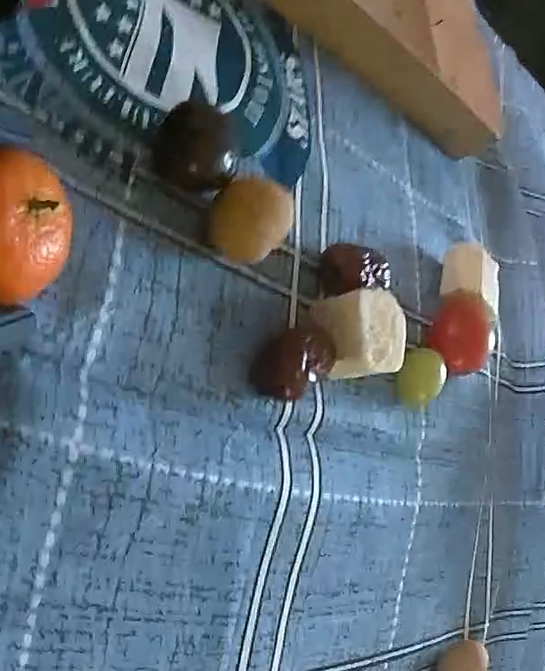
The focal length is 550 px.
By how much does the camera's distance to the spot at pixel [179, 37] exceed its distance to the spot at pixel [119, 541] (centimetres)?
4.6

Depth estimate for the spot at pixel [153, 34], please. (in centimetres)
16.7

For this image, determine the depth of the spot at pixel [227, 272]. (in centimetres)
17.1

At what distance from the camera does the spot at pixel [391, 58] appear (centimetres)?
24.1

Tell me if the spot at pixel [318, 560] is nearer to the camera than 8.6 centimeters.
no

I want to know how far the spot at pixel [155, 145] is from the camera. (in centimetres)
15.9

